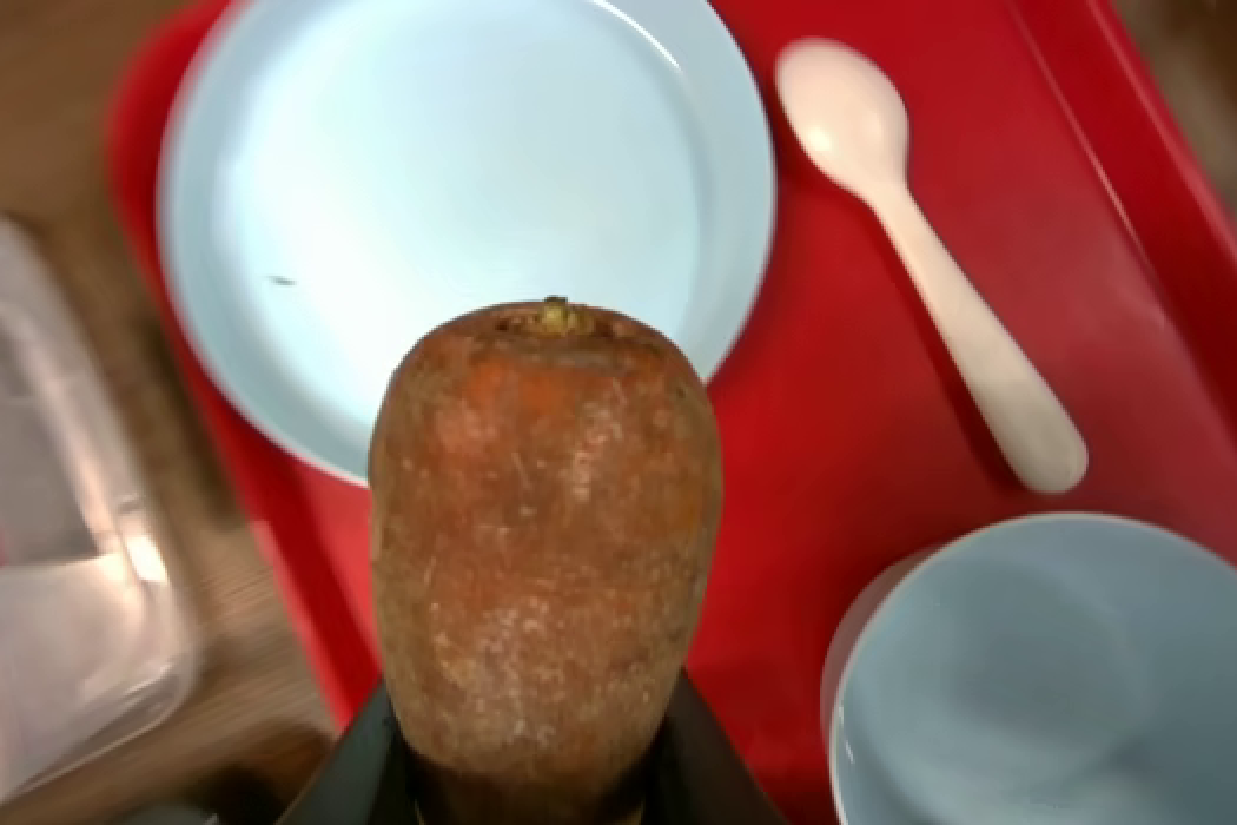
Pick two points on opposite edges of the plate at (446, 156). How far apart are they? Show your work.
Real size ≈ 18.6 cm
Opposite edges: (161, 240), (769, 240)
Size in the image = 769 - 161 = 608 px
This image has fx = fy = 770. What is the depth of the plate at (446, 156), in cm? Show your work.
Distance from the camera = focal length × real size / size in the image = 770 × 18.6 / 608 = 23.6 cm
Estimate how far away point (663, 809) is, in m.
0.07
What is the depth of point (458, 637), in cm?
6.8
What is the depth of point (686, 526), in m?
0.07
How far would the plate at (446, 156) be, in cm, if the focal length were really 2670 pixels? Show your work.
Distance from the camera = focal length × real size / size in the image = 2670 × 18.6 / 608 = 81.7 cm
